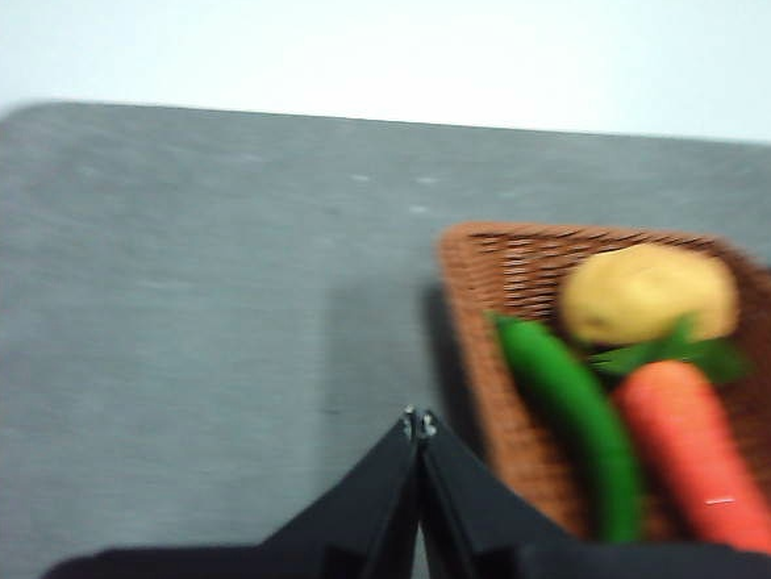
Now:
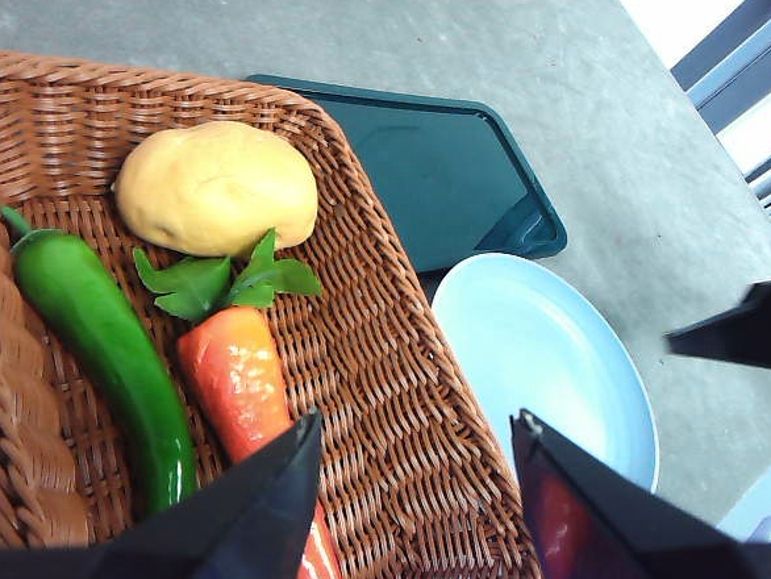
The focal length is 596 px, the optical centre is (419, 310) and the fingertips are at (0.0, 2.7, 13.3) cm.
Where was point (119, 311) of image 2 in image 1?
[569, 365]
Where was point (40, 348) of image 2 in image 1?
[513, 396]
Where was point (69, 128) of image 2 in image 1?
[526, 269]
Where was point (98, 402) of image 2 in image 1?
[556, 442]
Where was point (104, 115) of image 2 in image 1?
[549, 258]
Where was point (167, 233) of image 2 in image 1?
[601, 323]
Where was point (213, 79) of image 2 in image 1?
[624, 229]
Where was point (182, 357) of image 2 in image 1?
[621, 401]
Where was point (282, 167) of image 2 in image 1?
[694, 266]
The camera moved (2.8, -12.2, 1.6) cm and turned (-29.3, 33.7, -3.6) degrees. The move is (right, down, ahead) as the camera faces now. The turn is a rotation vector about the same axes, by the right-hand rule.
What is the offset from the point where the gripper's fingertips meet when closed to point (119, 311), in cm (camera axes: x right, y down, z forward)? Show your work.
Same point in image 1: (569, 365)
Lens distortion: small
With the camera's turn undone = (569, 365) rotated by (29.3, -33.7, 3.6) degrees = (202, 29)
Disparity in y = 29 - 311 = -282 px
Pixels from centre = 29 - 310 = -281 px
Depth = (focal length × move down - pixels from centre × move ahead) / disparity = (596 × (-12.2) - (-281) × 1.6) / (-282) = (-7271.2 - (-449.6)) / (-282) = -6821.6 / (-282) = 24.2 cm
Right of the camera = (x - centre x) × depth / focal length = (119 - 419) × 24.2 / 596 = -12.2 cm
Down from the camera = (y - centre y) × depth / focal length = (311 - 310) × 24.2 / 596 = 0.0 cm
From the fingertips = (right, down, depth) - fingertips = (-12.2, 0.0, 24.2) - (0.0, 2.7, 13.3) = (-12.2, -2.7, 10.9) cm
Between the fingers? no
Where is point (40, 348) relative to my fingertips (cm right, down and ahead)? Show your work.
Same point in image 1: (513, 396)
Lens distortion: small
With the camera's turn undone = (513, 396) rotated by (29.3, -33.7, 3.6) degrees = (134, 57)
Disparity in y = 57 - 348 = -291 px
Pixels from centre = 57 - 310 = -253 px
Depth = (focal length × move down - pixels from centre × move ahead) / disparity = (596 × (-12.2) - (-253) × 1.6) / (-291) = (-7271.2 - (-404.8)) / (-291) = -6866.4 / (-291) = 23.6 cm
Right of the camera = (x - centre x) × depth / focal length = (40 - 419) × 23.6 / 596 = -15.0 cm
Down from the camera = (y - centre y) × depth / focal length = (348 - 310) × 23.6 / 596 = 1.5 cm
From the fingertips = (right, down, depth) - fingertips = (-15.0, 1.5, 23.6) - (0.0, 2.7, 13.3) = (-15.0, -1.2, 10.3) cm
Between the fingers? no
